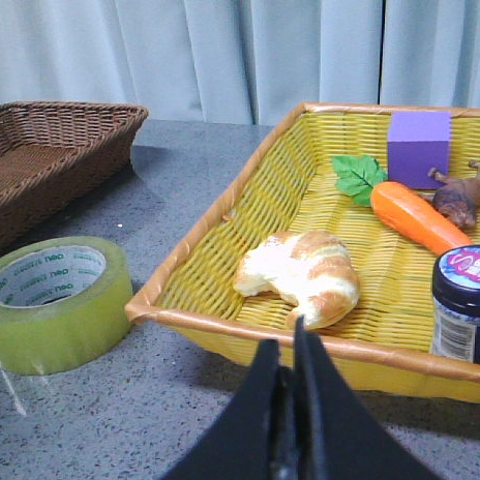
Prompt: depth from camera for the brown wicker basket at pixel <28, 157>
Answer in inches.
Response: 27.3 in

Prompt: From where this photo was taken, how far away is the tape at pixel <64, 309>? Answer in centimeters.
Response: 34.5 cm

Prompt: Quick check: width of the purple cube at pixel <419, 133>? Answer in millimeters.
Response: 57 mm

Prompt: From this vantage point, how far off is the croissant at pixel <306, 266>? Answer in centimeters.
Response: 37.0 cm

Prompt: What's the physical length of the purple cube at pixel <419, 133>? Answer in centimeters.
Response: 8.4 cm

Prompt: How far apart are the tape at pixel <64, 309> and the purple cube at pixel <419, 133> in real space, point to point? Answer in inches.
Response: 14.3 in

